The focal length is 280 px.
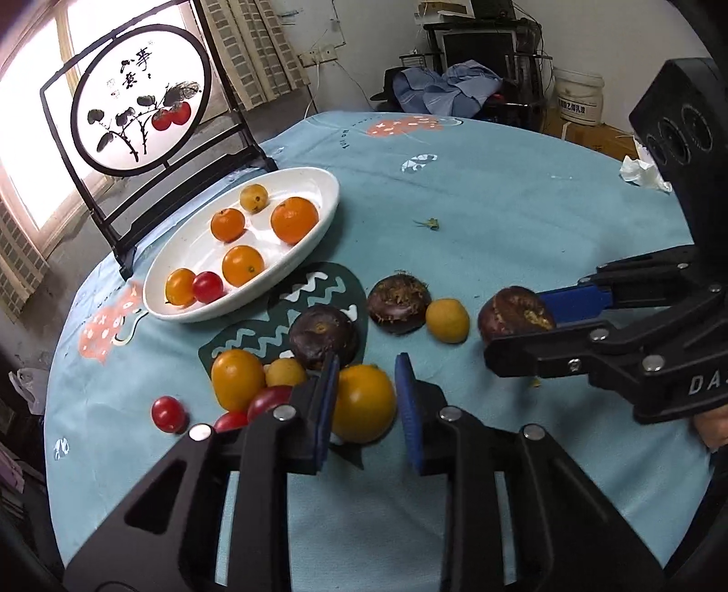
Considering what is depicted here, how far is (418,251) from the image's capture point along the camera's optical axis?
0.736 ft

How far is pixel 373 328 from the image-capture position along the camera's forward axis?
187 mm

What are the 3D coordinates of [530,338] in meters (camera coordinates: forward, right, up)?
(0.091, 0.062, -0.019)

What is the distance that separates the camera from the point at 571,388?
0.118 meters

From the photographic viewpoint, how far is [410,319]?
0.169m

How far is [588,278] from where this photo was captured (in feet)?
0.369

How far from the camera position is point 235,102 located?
1.364 ft

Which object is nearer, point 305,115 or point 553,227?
point 553,227

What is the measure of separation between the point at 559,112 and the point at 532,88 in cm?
17.1

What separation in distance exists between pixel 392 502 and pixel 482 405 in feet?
0.228

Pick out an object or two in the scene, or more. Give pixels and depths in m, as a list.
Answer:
- green scrap (428, 223): 0.243 m
- red tomato (168, 412): 0.151 m
- white oval dish (334, 196): 0.252 m
- small yellow fruit (448, 319): 0.153 m
- round yellow fruit (364, 405): 0.120 m
- orange-yellow fruit (236, 378): 0.150 m

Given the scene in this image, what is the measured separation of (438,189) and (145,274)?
42.5 cm

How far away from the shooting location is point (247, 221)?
0.336 metres

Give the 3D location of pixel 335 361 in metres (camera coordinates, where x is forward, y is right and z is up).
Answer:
(0.118, -0.012, -0.031)

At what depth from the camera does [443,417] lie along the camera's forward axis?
75mm

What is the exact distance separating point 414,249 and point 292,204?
119 mm

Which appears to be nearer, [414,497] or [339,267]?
[414,497]
